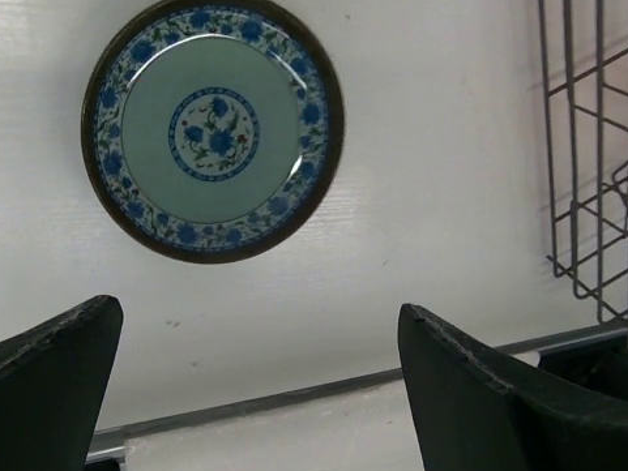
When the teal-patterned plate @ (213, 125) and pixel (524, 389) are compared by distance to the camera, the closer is pixel (524, 389).
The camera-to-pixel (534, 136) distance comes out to 15.9 inches.
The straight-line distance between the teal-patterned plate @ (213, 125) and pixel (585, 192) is 13.0 inches.
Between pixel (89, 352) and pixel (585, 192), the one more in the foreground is pixel (89, 352).
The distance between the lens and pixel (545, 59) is 14.8 inches.
